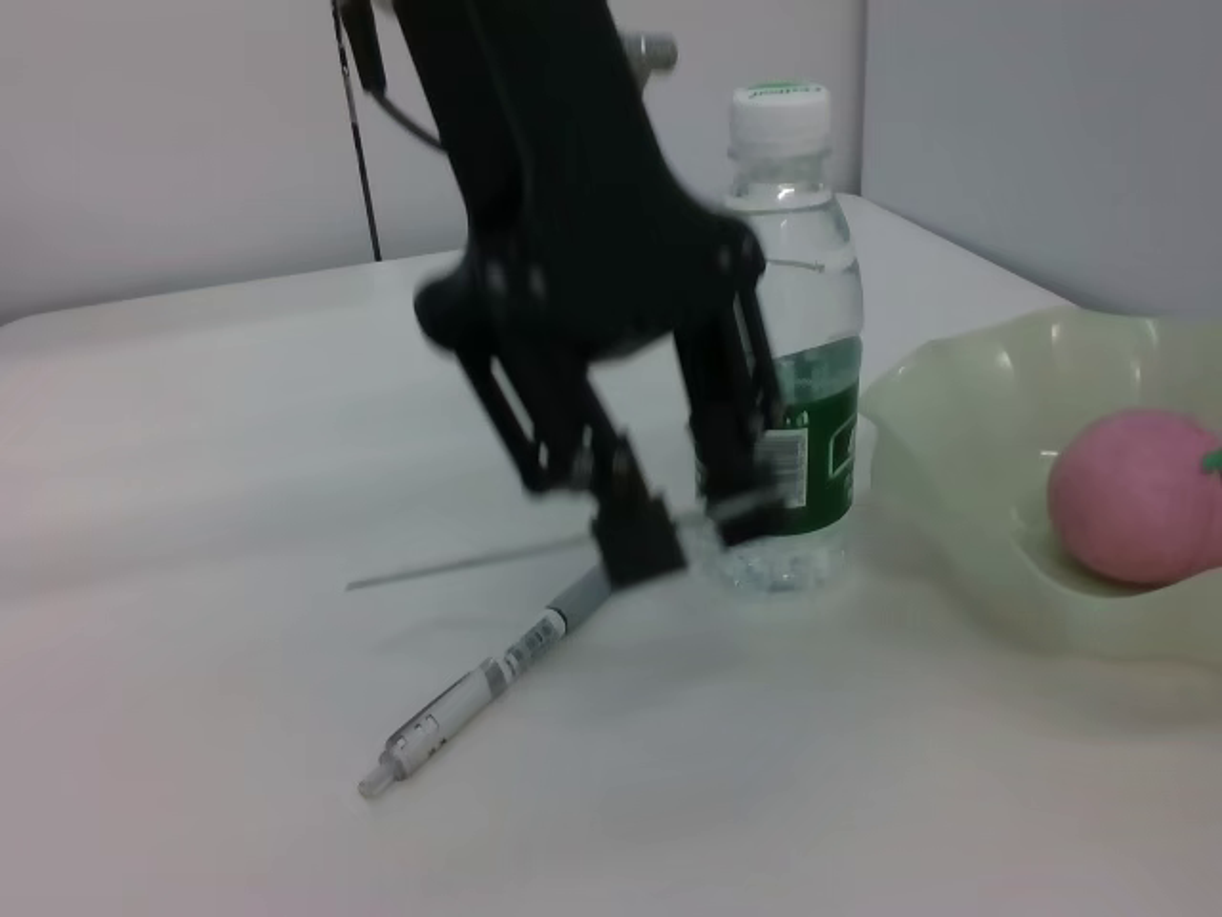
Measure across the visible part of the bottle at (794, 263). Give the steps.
Actual span ≈ 17.7 cm
Edge pixels: (785, 590), (799, 82)
Apparent span = sqrt((799 - 785)^2 + (590 - 82)^2) = 508 px
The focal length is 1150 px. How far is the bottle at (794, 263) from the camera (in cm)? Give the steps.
Distance from the camera = focal length * actual span / apparent span = 1150 * 17.7 / 508 = 40.1 cm
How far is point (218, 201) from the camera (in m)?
0.76
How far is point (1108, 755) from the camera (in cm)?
35.1
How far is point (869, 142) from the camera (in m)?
0.84
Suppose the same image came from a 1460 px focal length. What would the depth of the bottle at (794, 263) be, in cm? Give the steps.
Distance from the camera = focal length * actual span / apparent span = 1460 * 17.7 / 508 = 50.9 cm
